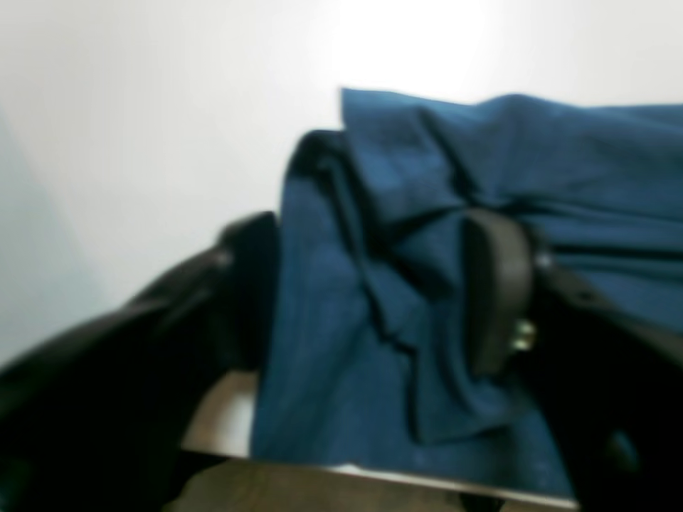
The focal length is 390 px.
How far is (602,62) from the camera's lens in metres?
0.110

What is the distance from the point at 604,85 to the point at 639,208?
0.039 m

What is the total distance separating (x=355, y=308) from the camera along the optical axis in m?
0.107

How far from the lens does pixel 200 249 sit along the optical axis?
12.2 centimetres

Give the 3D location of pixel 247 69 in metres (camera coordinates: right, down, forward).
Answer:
(-0.027, -0.055, 0.117)

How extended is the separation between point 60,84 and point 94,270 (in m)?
0.056

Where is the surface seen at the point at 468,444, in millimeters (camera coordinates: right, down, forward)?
(36, 53, 105)

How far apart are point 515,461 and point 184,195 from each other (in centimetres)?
12.4

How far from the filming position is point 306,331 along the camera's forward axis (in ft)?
0.349

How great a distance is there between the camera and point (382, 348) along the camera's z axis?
10.8 centimetres

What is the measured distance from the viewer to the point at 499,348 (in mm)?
83

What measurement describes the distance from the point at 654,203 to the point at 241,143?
12.0 cm

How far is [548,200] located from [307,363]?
3.15 inches

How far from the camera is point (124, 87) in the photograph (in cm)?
12.0

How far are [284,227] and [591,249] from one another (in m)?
0.087

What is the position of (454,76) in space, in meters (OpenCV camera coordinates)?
(0.034, -0.054, 0.113)

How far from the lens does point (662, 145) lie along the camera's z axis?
9.8 cm

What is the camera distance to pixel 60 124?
122mm
